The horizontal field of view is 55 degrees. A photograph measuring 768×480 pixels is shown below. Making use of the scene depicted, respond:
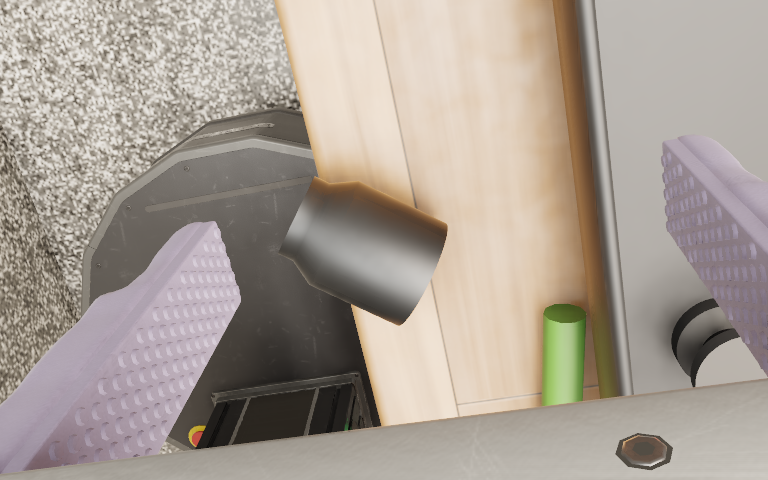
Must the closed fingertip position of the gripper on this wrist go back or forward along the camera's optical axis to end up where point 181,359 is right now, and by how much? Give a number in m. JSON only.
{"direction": "back", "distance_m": 0.027}

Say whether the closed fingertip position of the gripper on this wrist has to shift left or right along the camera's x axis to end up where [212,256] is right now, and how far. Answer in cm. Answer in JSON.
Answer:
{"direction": "left", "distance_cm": 5.6}

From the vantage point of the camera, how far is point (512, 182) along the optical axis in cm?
46.6

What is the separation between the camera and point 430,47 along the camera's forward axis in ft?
1.44

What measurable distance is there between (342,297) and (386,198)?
0.06 meters

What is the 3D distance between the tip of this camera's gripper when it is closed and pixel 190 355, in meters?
0.07

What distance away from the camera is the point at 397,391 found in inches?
20.89

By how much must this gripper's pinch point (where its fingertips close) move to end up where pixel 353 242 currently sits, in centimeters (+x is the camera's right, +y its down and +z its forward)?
(-3.0, 0.5, 23.1)

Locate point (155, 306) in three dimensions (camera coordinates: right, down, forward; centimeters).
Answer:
(-4.7, 1.4, 15.0)

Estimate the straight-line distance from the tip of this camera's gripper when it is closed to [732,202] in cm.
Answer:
7.2

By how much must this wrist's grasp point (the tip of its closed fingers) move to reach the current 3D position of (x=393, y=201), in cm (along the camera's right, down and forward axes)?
(-0.8, -1.9, 25.3)

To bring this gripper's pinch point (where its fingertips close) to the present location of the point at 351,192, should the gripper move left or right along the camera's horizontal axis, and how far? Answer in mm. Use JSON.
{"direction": "left", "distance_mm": 32}

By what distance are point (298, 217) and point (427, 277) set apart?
0.08 metres

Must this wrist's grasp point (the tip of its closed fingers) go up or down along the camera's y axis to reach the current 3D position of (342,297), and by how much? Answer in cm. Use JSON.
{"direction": "down", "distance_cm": 3.8}

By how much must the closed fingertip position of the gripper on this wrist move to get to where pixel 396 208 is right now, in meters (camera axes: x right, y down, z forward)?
(-0.006, -0.015, 0.248)

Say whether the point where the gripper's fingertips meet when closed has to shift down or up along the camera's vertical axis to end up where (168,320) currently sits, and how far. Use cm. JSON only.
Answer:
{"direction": "down", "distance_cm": 2.0}

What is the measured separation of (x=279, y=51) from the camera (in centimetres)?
121.6

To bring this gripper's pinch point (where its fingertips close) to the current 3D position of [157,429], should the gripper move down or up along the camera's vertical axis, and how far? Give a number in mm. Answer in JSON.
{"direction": "down", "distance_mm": 40}

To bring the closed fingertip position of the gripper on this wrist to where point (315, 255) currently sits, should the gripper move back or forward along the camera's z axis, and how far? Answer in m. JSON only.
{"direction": "forward", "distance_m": 0.236}

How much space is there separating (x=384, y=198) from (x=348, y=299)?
0.209 feet
